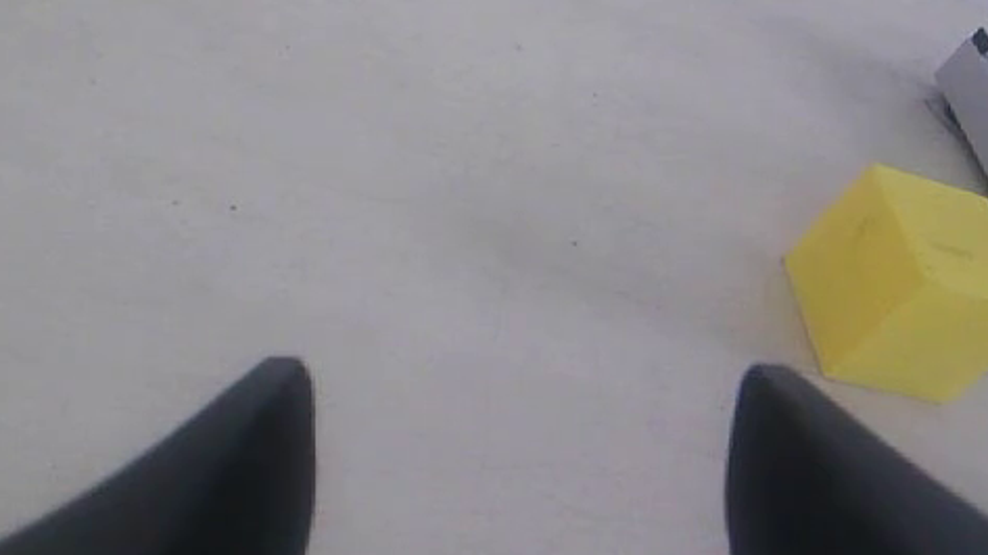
Q: What is the projected distance from the fingertips to the yellow cube @ x=915, y=293 along the approach direction (centimetres)? Number only.
A: 21.4
Q: Relative to where the hand is now, is the yellow cube @ x=915, y=293 left or right?
A: right
